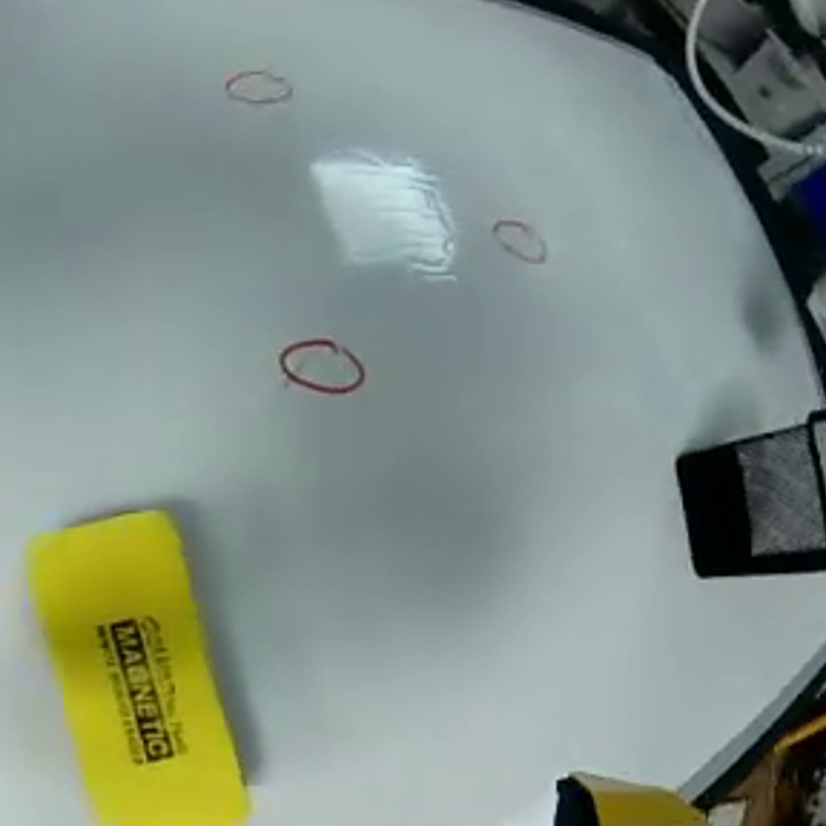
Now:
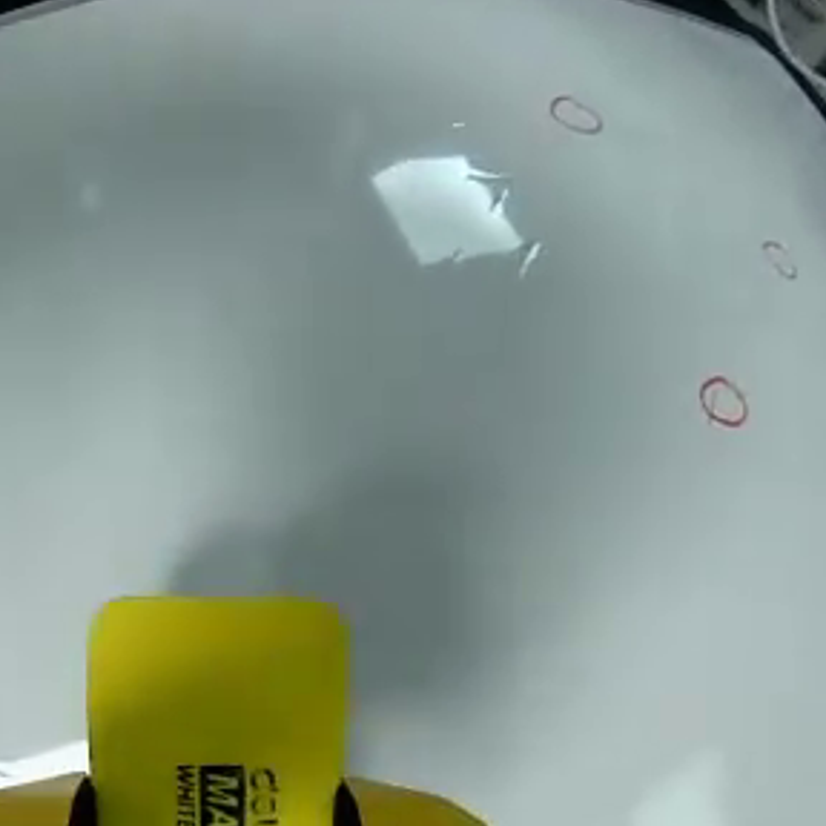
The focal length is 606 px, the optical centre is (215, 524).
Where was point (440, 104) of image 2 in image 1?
[96, 83]
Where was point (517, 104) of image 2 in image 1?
[191, 78]
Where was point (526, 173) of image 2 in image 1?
[150, 141]
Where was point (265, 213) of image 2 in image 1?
out of view
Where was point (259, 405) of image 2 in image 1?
out of view
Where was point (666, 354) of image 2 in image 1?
[244, 310]
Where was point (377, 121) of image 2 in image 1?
[19, 104]
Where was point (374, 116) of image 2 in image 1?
[20, 99]
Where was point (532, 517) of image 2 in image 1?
out of view
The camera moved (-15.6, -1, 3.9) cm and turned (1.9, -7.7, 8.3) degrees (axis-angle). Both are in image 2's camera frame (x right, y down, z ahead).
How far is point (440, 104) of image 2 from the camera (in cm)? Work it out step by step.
Match in image 1: (96, 83)
Lens distortion: too large to triangulate
Depth ≈ 20.9 cm
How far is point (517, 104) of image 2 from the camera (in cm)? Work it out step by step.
Match in image 1: (191, 78)
Lens distortion: too large to triangulate
Depth ≈ 21.3 cm
